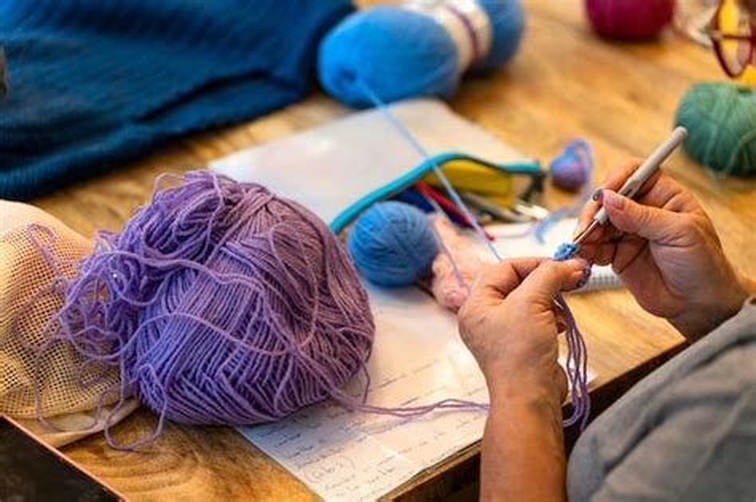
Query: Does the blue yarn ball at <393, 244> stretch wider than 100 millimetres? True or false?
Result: False.
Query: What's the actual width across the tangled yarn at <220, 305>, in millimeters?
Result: 196
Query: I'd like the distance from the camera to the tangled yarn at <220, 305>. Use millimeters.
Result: 961
